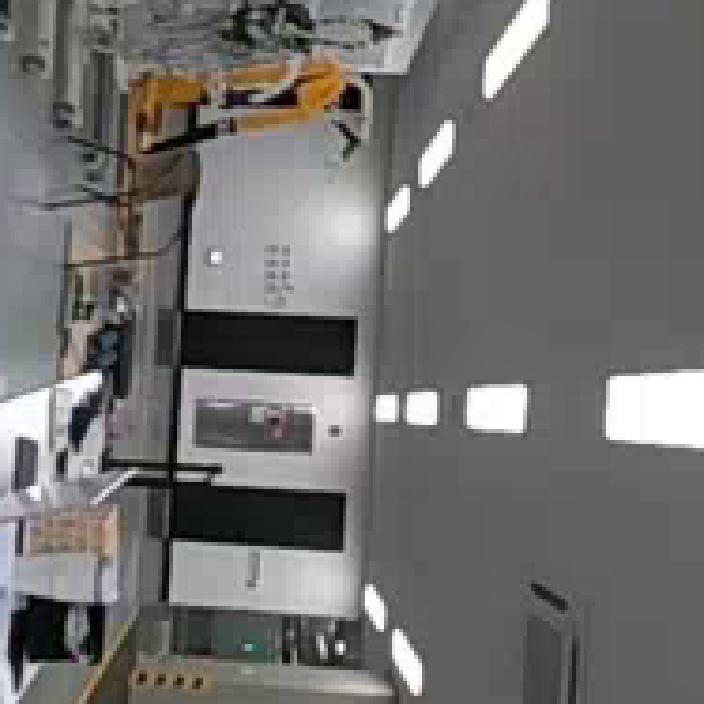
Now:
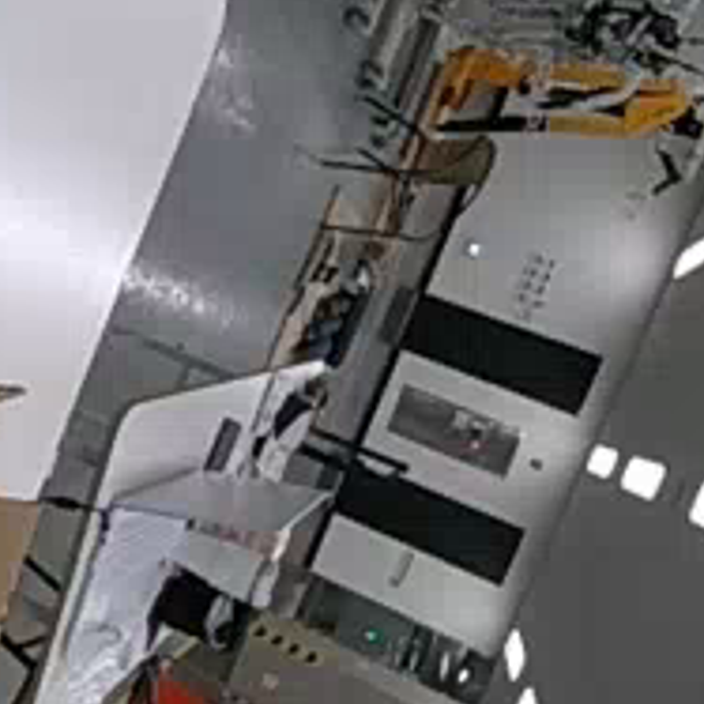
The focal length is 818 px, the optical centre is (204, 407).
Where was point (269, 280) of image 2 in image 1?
[30, 328]
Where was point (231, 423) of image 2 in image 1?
[25, 442]
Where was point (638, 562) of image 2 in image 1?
[443, 481]
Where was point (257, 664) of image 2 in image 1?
out of view
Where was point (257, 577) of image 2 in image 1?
[98, 575]
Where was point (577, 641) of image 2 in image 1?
[420, 571]
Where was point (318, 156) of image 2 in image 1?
[39, 201]
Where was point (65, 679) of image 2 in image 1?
out of view
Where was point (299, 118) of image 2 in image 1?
[9, 169]
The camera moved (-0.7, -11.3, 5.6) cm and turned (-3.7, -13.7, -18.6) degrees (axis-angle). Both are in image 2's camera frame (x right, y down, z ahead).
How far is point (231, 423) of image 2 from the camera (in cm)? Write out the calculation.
Match in image 1: (25, 442)
Lens distortion: small
With the camera's turn undone = (25, 442) rotated by (3.7, 13.7, 18.6) degrees = (227, 363)
Parallax in y = 363 - 423 = -60 px
Pixels from centre = 363 - 407 = -44 px
Depth = (focal length * move down - pixels from centre * move ahead) / parallax = (818 * (-11.3) - (-44) * 5.6) / (-60) = (-9243.4 - (-246.4)) / (-60) = -8997 / (-60) = 149.9 cm
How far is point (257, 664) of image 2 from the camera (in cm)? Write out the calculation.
Match in image 1: out of view, so can't triangulate
Estimated depth ~ 793.3 cm
